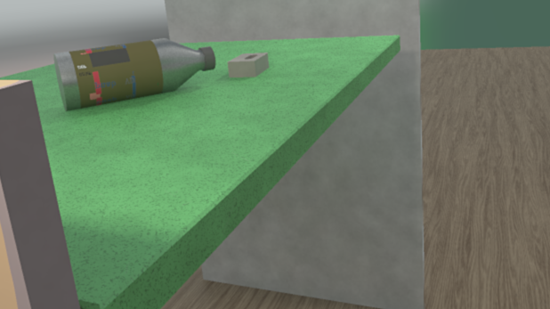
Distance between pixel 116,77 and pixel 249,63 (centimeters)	17.9
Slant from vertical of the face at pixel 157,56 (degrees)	30
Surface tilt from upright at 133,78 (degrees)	7
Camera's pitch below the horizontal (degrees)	20
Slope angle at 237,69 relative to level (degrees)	90
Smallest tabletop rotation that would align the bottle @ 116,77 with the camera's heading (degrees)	64
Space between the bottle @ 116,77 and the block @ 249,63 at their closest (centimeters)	2.8
